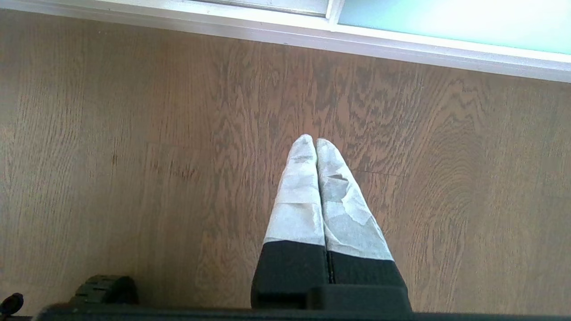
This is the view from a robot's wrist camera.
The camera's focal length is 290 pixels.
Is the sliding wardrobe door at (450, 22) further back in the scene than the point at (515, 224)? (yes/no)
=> no
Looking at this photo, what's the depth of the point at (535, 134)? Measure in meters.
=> The camera is 0.556 m from the point at (535, 134).
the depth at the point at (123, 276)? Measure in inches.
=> Somewhere near 21.6 in.
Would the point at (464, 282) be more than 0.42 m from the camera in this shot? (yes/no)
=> yes
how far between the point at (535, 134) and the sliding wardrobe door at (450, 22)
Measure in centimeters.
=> Estimated: 32.3 cm.
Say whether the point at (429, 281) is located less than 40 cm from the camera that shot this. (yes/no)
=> no
